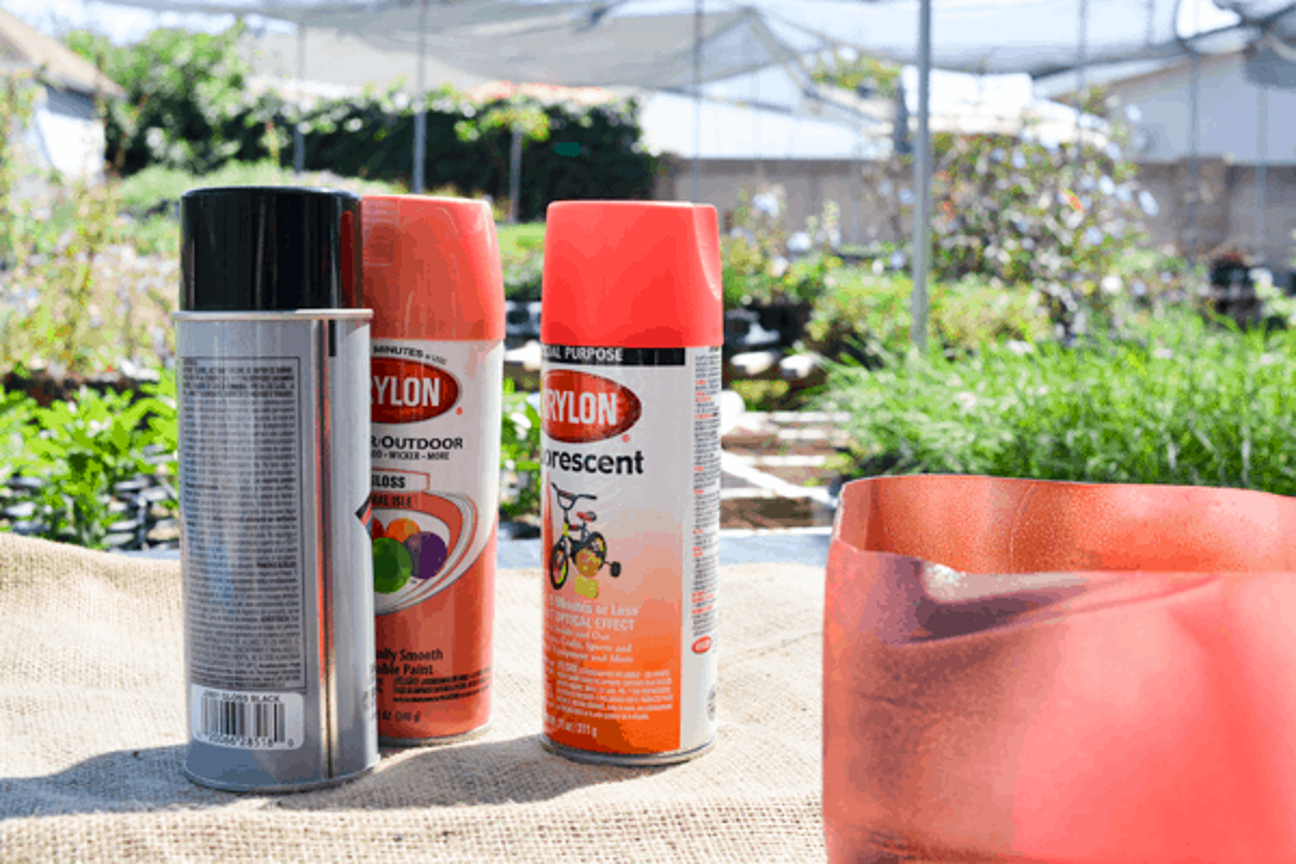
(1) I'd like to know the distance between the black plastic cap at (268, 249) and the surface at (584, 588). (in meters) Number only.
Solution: 0.163
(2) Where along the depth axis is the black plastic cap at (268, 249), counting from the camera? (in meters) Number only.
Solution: 0.572
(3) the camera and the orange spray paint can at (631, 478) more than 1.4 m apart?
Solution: No
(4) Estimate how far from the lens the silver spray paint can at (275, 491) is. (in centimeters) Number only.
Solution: 57.7
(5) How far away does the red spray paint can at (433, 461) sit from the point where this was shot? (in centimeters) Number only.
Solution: 63.6
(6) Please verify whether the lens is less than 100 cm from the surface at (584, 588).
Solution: Yes
